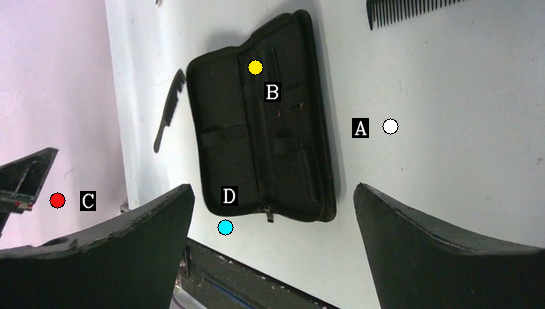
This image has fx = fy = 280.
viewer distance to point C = 71.0 cm
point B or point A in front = point A
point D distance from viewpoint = 44.4 cm
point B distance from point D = 25.3 cm
